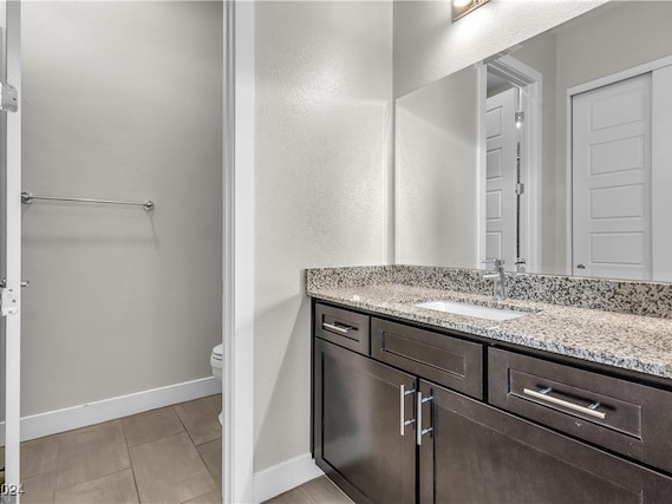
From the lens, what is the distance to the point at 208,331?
102 inches

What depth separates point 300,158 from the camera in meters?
1.68

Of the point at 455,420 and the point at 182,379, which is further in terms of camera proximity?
the point at 182,379

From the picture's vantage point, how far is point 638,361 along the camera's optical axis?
71 centimetres

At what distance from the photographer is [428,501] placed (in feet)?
3.74

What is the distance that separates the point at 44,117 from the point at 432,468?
248 cm

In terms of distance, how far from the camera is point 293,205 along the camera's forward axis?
166 cm

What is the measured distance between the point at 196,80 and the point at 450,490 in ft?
8.71

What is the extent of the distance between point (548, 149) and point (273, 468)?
1713mm

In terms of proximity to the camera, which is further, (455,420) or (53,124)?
(53,124)

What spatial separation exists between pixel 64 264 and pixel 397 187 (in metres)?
1.89

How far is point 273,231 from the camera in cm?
161

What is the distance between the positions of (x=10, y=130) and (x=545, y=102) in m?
1.90

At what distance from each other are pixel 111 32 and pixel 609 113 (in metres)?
2.56

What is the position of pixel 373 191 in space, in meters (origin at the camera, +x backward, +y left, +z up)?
(-1.94, -0.20, 0.31)

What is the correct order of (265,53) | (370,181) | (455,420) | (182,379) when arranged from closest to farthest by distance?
(455,420) → (265,53) → (370,181) → (182,379)

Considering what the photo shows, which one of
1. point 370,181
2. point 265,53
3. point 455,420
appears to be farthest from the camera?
point 370,181

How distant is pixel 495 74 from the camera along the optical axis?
62.4 inches

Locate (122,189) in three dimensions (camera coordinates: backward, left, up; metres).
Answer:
(-2.27, 1.29, 0.38)

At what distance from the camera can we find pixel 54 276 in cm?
207

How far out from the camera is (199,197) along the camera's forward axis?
2.55 meters

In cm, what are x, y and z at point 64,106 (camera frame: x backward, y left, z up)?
(-208, 150, 80)

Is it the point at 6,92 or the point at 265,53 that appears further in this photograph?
the point at 265,53
